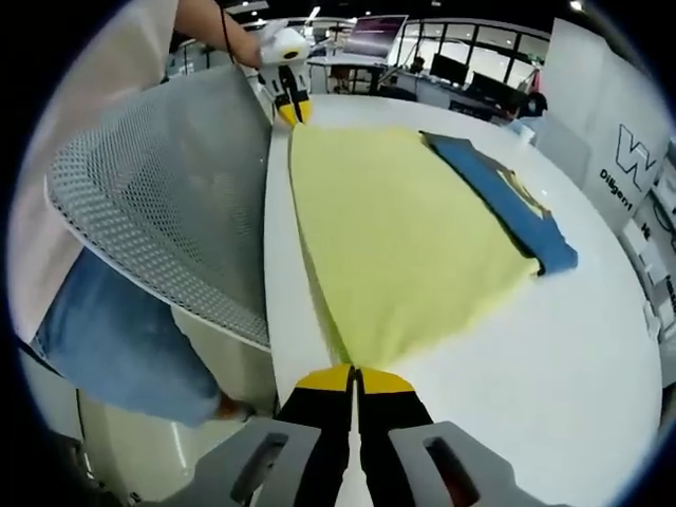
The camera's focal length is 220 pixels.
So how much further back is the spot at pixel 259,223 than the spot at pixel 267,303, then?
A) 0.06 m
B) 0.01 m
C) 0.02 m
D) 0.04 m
A) 0.06 m

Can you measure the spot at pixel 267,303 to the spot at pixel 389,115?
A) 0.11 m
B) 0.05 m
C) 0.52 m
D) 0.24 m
C) 0.52 m

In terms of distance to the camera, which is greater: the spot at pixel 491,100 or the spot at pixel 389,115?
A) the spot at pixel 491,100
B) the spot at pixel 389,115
A) the spot at pixel 491,100

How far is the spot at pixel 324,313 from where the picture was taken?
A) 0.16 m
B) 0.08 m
A) 0.16 m

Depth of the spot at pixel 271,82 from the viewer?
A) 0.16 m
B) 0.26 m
B) 0.26 m

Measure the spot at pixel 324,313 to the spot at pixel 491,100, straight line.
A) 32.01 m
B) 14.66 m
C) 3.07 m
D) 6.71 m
C) 3.07 m

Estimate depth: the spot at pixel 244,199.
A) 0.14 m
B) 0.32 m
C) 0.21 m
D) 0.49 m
C) 0.21 m

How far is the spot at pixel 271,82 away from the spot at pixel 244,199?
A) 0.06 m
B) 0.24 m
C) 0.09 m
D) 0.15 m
B) 0.24 m

